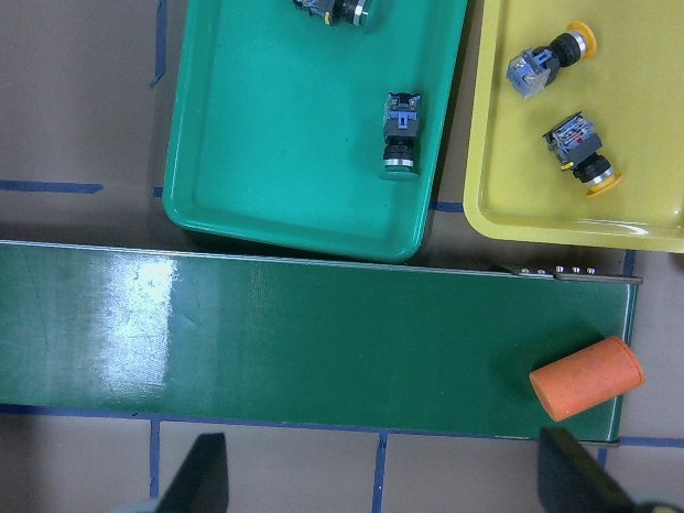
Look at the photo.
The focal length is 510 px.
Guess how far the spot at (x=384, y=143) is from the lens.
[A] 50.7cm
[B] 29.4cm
A
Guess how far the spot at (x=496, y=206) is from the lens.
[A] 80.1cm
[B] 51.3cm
B
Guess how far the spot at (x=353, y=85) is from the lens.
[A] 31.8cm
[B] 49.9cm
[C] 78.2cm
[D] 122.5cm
B
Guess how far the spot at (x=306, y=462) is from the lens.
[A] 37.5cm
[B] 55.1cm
B
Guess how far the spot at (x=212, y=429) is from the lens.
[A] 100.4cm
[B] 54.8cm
B
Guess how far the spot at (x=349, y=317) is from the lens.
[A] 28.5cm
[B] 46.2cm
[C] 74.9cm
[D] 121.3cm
B
